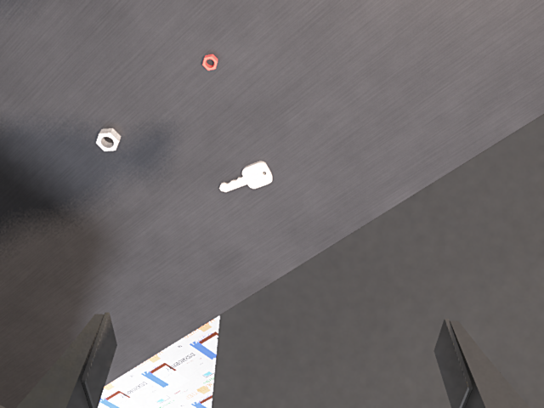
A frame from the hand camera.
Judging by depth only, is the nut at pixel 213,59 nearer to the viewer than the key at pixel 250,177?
Yes
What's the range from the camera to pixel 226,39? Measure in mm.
Around 373 mm
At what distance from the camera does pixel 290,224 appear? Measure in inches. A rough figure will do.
Around 19 in
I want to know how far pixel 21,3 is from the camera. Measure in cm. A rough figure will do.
Around 36 cm
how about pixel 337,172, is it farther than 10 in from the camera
Yes
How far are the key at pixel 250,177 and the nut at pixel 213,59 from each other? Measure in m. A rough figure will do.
Around 0.11 m
